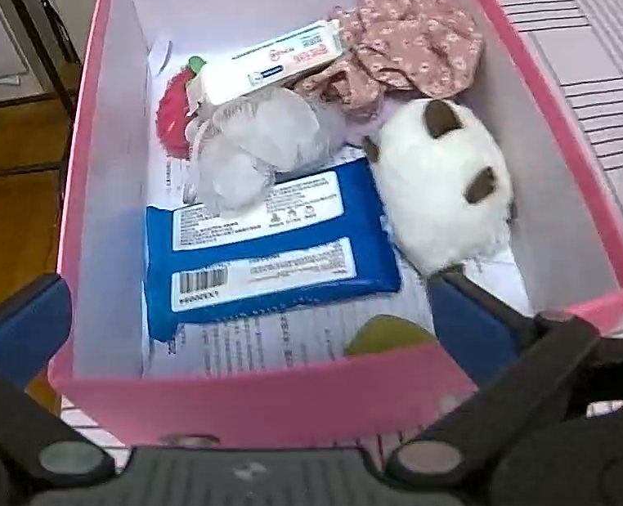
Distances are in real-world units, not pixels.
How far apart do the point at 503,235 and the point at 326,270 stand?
90 millimetres

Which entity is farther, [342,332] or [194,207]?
[194,207]

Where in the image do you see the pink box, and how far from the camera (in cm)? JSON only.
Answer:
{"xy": [558, 125], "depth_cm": 23.7}

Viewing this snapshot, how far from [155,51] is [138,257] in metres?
0.169

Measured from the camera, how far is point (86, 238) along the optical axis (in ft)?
0.771

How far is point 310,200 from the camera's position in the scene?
314 mm

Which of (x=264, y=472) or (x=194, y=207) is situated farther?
(x=194, y=207)

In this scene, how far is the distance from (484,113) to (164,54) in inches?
8.87

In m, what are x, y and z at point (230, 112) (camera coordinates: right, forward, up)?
(-0.039, 0.293, 0.069)

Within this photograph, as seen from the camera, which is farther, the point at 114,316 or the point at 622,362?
the point at 114,316

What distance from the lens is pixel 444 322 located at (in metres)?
0.132

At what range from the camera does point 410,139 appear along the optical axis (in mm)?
279

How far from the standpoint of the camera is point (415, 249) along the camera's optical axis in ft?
0.954

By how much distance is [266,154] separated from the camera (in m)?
0.301

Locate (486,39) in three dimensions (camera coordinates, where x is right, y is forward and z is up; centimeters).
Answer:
(9.2, 29.2, 10.6)

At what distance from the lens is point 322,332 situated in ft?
0.969

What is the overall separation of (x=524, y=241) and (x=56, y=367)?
0.732ft

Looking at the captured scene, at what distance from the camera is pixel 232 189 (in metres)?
0.304
